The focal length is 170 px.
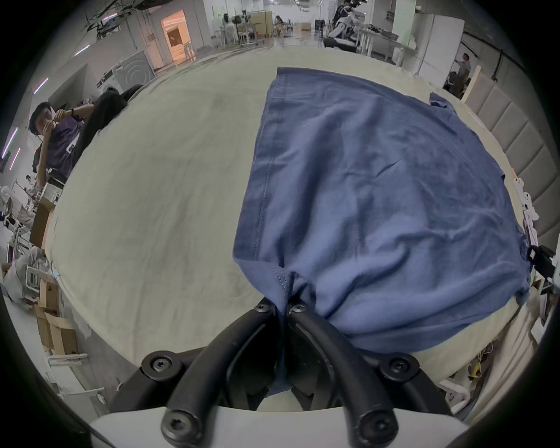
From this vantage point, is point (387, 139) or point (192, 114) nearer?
point (387, 139)

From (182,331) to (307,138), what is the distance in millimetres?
211

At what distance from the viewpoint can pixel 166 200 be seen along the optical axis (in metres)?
0.146

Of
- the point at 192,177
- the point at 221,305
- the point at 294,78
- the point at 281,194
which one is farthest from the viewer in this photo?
the point at 294,78

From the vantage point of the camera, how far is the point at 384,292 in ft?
0.337

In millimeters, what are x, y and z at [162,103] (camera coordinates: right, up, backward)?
(-292, 301, -267)

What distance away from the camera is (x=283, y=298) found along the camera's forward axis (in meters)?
0.096

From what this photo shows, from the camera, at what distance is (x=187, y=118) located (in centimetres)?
20.9

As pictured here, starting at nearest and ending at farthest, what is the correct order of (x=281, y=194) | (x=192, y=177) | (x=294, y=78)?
(x=281, y=194) → (x=192, y=177) → (x=294, y=78)

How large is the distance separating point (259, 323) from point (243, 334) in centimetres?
1.3

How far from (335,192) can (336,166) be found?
0.104 ft

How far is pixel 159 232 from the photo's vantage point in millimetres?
133

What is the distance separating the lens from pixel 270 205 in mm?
130

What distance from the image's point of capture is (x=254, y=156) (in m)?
0.151

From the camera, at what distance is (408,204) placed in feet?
0.429

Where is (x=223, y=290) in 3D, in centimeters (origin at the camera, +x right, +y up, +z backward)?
(-4.2, -4.9, -11.3)

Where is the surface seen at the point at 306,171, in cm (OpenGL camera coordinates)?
(2.3, 4.6, -13.8)

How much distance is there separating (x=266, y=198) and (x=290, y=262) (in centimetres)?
5.5

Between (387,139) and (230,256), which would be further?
(387,139)

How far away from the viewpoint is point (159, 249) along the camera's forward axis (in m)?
0.126

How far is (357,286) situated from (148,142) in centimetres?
34.1

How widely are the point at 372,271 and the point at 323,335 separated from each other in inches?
2.70

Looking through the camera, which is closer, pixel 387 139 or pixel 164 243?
pixel 164 243
